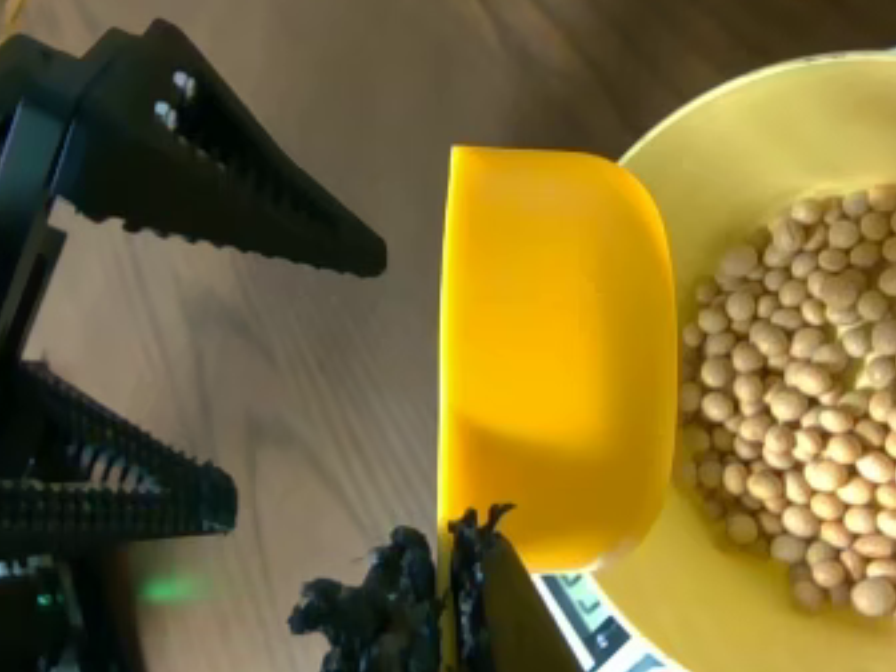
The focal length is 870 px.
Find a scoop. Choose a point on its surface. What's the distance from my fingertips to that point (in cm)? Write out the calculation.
Where the fingertips would meet: pixel (416, 619), depth ≈ 9.5 cm
Scoop: pixel (558, 348), depth ≈ 11.3 cm
Forward = object depth − fingertip depth = 11.3 − 9.5 = 1.8 cm
Right of the fingertips ≈ 1.8 cm
Down from the fingertips ≈ -2.9 cm
Distance = √(forward² + right² + down²) = √(1.8² + 1.8² + (-2.9)²) = 3.9 cm
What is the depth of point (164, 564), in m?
0.465
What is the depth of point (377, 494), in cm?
35.1
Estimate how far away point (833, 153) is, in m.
0.178
